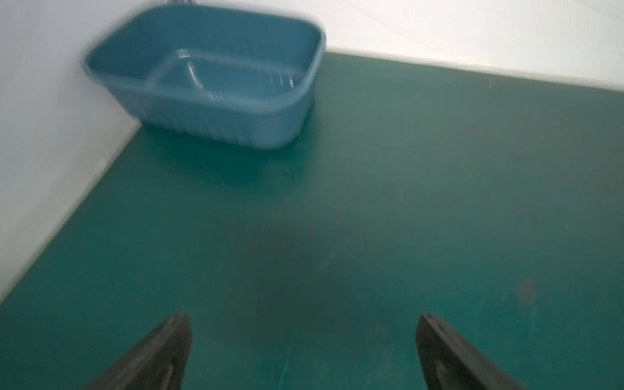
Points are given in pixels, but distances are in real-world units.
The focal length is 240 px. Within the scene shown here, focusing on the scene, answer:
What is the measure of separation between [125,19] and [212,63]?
0.10 meters

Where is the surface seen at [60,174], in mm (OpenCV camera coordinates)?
(-246, -19, 224)

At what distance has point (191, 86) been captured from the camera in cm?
31.7

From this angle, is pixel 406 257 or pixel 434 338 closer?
pixel 434 338

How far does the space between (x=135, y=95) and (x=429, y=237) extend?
0.31 meters

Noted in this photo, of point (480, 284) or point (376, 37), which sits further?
point (376, 37)

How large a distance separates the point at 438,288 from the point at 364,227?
71 mm

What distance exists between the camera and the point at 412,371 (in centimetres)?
16.2

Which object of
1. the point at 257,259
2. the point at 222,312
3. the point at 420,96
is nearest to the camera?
the point at 222,312

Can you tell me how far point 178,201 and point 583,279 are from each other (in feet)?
1.14

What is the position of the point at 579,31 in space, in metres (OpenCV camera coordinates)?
(0.334, -0.191, 0.306)

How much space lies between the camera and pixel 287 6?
0.34 m

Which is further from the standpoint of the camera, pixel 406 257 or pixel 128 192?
pixel 128 192

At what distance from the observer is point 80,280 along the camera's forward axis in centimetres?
18.8

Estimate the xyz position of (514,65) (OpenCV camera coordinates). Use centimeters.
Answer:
(28.2, -16.9, 34.1)

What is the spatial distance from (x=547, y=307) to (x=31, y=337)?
1.247 ft

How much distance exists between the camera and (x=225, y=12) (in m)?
0.31

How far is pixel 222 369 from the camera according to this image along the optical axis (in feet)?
0.53

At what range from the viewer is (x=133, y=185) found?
9.30 inches

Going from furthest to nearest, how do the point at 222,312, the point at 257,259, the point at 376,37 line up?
the point at 376,37 → the point at 257,259 → the point at 222,312

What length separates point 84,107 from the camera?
0.24 meters

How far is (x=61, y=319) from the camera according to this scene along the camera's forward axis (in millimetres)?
173

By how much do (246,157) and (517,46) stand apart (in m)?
0.38
